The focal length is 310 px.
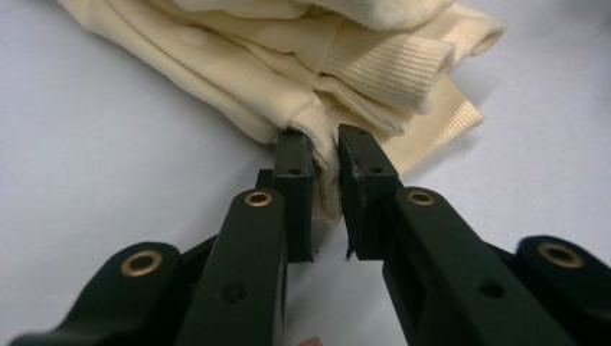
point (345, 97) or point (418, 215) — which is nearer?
point (418, 215)

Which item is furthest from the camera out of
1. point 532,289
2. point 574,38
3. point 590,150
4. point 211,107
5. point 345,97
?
point 574,38

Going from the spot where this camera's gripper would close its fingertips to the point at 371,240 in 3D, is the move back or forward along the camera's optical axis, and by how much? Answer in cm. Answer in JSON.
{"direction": "back", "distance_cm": 3.1}

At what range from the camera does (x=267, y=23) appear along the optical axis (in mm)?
96

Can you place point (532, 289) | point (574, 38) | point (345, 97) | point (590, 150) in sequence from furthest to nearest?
1. point (574, 38)
2. point (590, 150)
3. point (345, 97)
4. point (532, 289)

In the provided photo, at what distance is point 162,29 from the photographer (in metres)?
0.097

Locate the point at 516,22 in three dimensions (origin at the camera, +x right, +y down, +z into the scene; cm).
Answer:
(12.3, -8.8, 18.1)

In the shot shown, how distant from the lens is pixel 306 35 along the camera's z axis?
9.5 centimetres

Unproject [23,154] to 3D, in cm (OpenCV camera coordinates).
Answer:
(-9.0, -0.6, 10.0)

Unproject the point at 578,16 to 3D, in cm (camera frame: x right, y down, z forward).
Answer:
(17.2, -9.9, 19.6)

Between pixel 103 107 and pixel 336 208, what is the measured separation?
9.1 cm

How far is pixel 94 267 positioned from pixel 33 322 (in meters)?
0.017

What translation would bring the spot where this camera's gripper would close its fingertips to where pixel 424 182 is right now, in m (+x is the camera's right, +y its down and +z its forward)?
(0.041, 0.008, 0.013)

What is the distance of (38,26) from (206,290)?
5.54 inches

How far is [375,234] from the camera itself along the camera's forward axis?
0.076m

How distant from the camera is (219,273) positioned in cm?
5.0

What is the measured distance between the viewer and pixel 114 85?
0.383 ft

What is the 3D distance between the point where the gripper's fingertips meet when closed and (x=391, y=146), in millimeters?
25

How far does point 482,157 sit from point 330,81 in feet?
0.261

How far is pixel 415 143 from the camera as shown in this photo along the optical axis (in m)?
0.108

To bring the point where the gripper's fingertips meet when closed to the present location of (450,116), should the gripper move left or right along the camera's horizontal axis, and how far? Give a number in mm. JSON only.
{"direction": "right", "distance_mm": 51}

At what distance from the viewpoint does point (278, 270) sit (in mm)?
51

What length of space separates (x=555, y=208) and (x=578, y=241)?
1.4cm

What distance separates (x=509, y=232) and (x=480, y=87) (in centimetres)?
7.3

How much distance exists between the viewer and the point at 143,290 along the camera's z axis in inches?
1.94

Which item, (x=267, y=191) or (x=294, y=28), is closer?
(x=267, y=191)

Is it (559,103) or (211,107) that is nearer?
(211,107)
